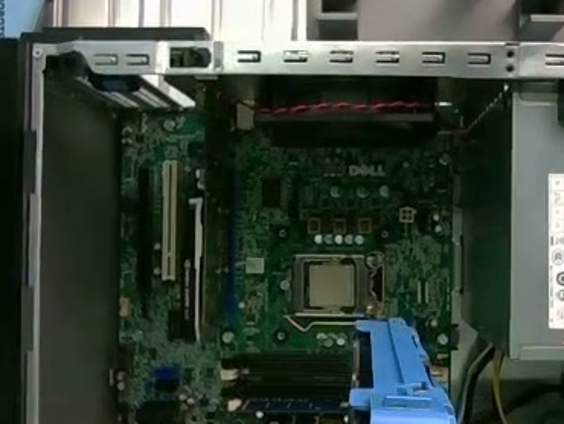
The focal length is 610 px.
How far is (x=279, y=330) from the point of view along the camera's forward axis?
1.452ft

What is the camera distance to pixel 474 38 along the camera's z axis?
443 mm

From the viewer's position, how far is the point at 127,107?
45.1 centimetres

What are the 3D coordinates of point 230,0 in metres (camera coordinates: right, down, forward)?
(-0.037, -0.159, 0.470)

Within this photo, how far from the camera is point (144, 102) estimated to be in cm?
43.6

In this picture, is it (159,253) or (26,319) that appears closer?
(26,319)

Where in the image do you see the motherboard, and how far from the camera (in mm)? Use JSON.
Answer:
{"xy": [334, 253], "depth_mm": 439}

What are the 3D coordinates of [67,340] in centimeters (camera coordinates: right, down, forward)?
(-12.1, 7.4, 36.0)

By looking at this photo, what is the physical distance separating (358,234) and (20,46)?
0.791 feet

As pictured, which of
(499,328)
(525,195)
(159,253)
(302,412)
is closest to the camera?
(525,195)

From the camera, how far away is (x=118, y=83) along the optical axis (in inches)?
12.96

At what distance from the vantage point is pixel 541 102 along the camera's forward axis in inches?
11.40

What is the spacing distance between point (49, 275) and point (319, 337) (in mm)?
194

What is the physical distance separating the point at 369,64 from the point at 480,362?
241mm

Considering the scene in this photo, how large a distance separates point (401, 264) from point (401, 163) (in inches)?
2.88

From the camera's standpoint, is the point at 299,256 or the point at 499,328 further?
the point at 299,256

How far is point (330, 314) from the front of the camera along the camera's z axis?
1.426 feet

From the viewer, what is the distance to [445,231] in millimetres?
430
